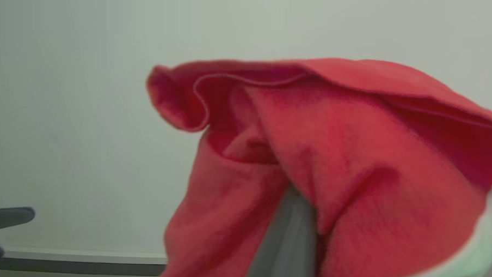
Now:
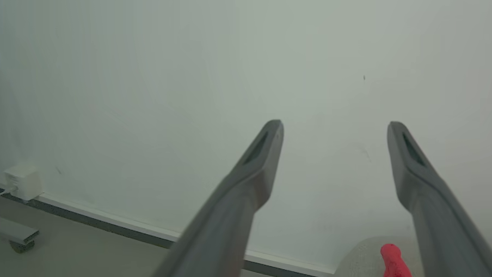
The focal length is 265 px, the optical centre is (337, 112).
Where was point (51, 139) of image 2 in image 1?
out of view
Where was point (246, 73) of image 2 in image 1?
[126, 61]
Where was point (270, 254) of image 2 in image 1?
[158, 254]
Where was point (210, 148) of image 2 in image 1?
[81, 143]
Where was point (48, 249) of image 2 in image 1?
out of view
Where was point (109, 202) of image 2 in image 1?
out of view
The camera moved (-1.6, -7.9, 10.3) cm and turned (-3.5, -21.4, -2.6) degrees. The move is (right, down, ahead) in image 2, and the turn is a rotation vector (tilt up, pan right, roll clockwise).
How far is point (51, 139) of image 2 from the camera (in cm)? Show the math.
In image 1: out of view, so can't triangulate
Depth by eye ≈ 73.7 cm
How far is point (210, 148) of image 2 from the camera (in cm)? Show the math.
In image 1: (81, 143)
Lens distortion: too large to triangulate
Depth by eye ≈ 64.4 cm
